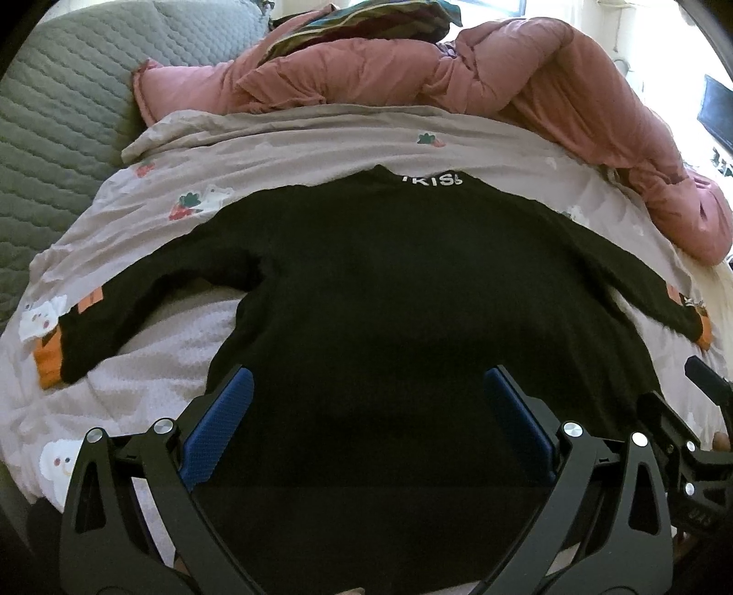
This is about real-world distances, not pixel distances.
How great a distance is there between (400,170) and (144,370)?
0.403m

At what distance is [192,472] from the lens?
56mm

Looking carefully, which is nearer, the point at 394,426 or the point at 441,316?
the point at 394,426

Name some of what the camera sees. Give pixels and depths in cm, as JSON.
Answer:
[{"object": "bed", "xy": [321, 137], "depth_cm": 46.6}, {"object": "black sweater", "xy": [390, 293], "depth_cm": 23.3}]

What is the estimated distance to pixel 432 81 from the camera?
48.7 cm

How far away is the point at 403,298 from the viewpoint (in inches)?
9.04

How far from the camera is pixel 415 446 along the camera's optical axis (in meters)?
0.151

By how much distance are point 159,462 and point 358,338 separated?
0.158 m

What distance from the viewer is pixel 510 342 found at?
202 millimetres

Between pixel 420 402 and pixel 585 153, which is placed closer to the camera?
pixel 420 402

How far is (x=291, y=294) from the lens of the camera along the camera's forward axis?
0.228m

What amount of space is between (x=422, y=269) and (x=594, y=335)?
187 millimetres

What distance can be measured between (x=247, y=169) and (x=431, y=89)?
1.431ft

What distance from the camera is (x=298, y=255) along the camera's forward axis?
26.2 centimetres

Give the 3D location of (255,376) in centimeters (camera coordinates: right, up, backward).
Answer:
(-7.1, -5.5, -16.7)

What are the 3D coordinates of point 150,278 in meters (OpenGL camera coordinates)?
(-0.230, 0.015, -0.238)

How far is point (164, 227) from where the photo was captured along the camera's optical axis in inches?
11.65

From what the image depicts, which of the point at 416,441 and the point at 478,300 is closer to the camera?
the point at 416,441
